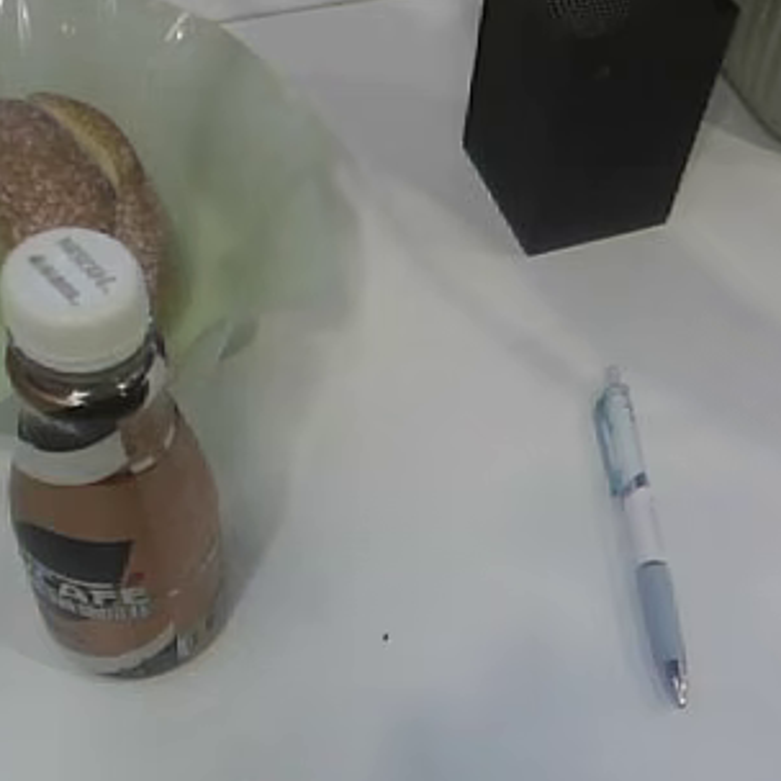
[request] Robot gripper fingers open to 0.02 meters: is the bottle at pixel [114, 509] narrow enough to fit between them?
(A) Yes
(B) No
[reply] (B)
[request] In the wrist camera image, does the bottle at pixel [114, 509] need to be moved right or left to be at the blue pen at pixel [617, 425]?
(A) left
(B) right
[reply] (B)
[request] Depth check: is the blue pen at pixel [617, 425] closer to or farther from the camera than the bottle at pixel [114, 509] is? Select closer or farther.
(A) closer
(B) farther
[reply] (B)
